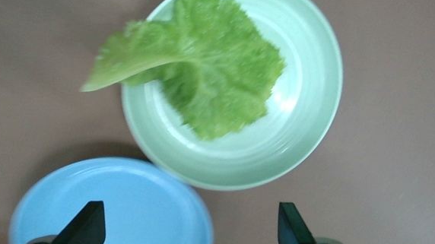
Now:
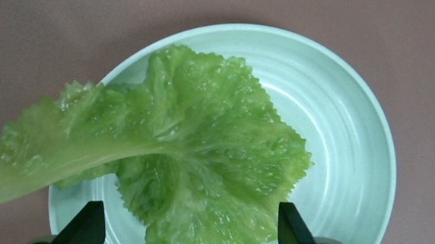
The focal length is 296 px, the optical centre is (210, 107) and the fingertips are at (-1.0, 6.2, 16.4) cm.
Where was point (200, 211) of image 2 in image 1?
[213, 97]
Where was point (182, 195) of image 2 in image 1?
[201, 87]
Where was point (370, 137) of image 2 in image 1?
[323, 45]
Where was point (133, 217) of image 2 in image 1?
[173, 110]
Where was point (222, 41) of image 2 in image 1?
out of view
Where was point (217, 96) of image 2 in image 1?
[218, 24]
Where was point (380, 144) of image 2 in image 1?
[330, 50]
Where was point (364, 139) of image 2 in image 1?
[320, 47]
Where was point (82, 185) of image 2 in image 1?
[141, 87]
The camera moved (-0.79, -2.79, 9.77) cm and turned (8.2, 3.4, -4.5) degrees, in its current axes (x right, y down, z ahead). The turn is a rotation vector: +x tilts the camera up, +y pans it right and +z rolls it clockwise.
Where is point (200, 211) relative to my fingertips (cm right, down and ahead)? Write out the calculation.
Same point in image 1: (213, 97)
Lens distortion: small
Without the rotation = (213, 97) rotated by (-8.2, -3.4, 4.5) degrees = (194, 139)
Disparity in y = 139 − 211 = -72 px
Pixels from centre = 139 − 107 = 32 px
Depth = (focal length × move down − pixels from centre × move ahead) ÷ disparity = (296 × (-2.79) − 32 × 9.77) ÷ (-72) = (-825.84 − 312.64) ÷ (-72) = -1138.48 ÷ (-72) = 15.8 cm
Right of the camera = (x − centre x) × depth ÷ focal length = (200 − 210) × 15.8 ÷ 296 = -0.5 cm
Down from the camera = (y − centre y) × depth ÷ focal length = (211 − 107) × 15.8 ÷ 296 = 5.6 cm
From the fingertips = (right, down, depth) − fingertips = (-0.5, 5.6, 15.8) − (-1.0, 6.2, 16.4) = (0.5, -0.6, -0.6) cm
Between the fingers? yes
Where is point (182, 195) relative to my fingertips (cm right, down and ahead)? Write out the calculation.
Same point in image 1: (201, 87)
Lens distortion: small
Without the rotation = (201, 87) rotated by (-8.2, -3.4, 4.5) degrees = (183, 128)
Disparity in y = 128 − 195 = -67 px
Pixels from centre = 128 − 107 = 21 px
Depth = (focal length × move down − pixels from centre × move ahead) ÷ disparity = (296 × (-2.79) − 21 × 9.77) ÷ (-67) = (-825.84 − 205.17) ÷ (-67) = -1031.01 ÷ (-67) = 15.4 cm
Right of the camera = (x − centre x) × depth ÷ focal length = (182 − 210) × 15.4 ÷ 296 = -1.5 cm
Down from the camera = (y − centre y) × depth ÷ focal length = (195 − 107) × 15.4 ÷ 296 = 4.6 cm
From the fingertips = (right, down, depth) − fingertips = (-1.5, 4.6, 15.4) − (-1.0, 6.2, 16.4) = (-0.5, -1.6, -1.0) cm
Between the fingers? maybe
